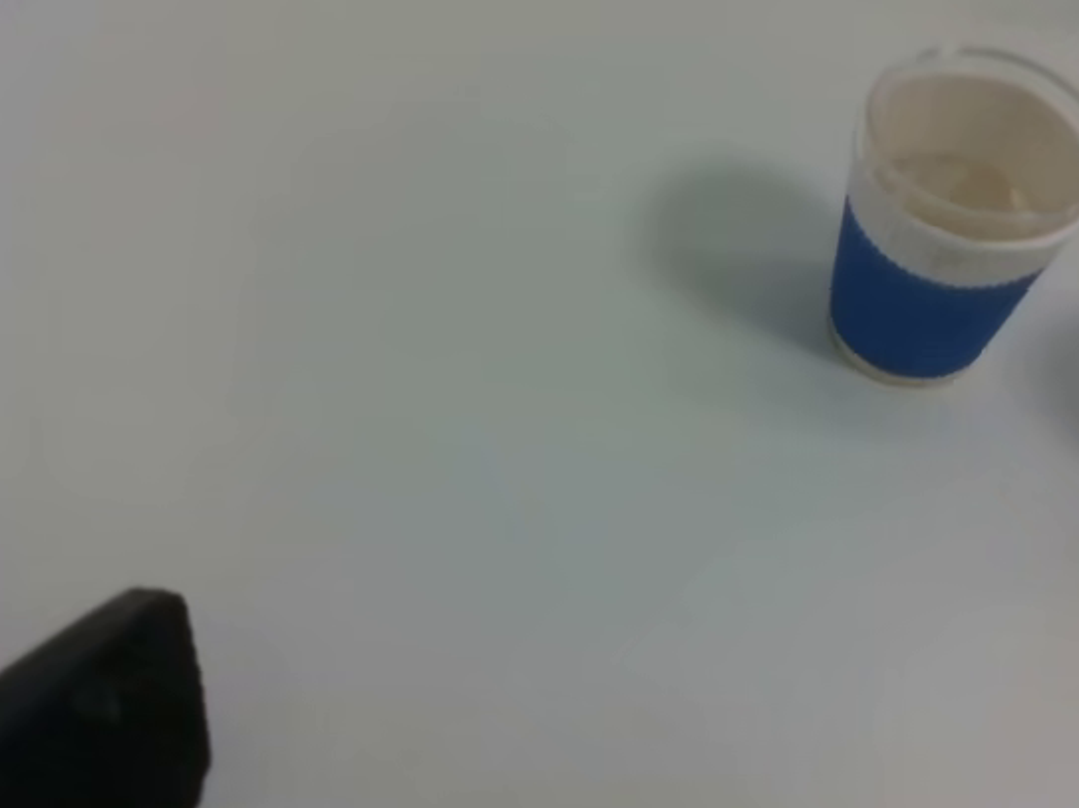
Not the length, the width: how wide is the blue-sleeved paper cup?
6.1 centimeters
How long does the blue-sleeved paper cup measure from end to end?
10.3 centimeters
